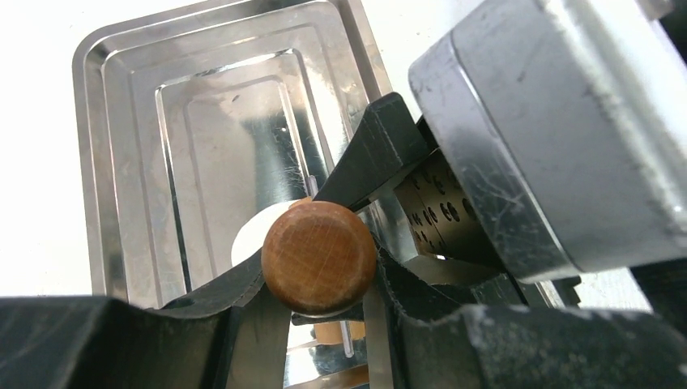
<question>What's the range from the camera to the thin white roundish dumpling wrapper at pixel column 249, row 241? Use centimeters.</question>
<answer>27.0 centimetres or so.</answer>
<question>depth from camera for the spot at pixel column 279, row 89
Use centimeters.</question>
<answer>I'd estimate 30.1 centimetres.</answer>
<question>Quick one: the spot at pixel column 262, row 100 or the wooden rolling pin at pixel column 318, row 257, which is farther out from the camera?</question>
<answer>The spot at pixel column 262, row 100, it's more distant.</answer>
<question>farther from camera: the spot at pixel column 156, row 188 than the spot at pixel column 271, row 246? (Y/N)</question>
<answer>Y.</answer>
